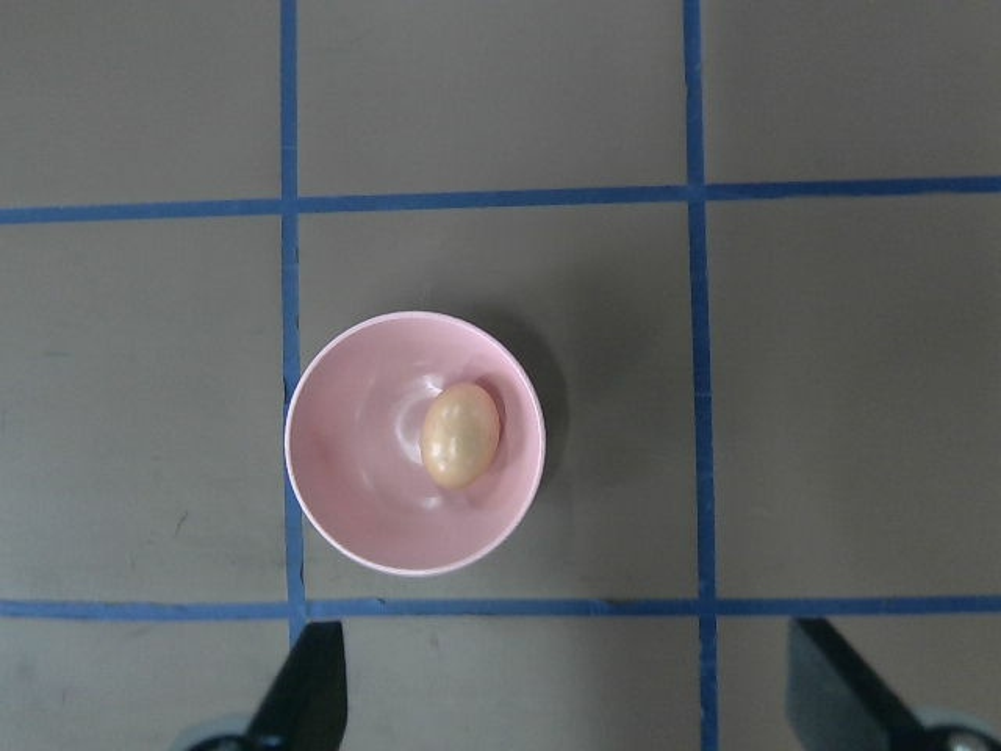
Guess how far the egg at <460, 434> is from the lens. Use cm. 39.1 cm
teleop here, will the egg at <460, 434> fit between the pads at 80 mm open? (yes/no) yes
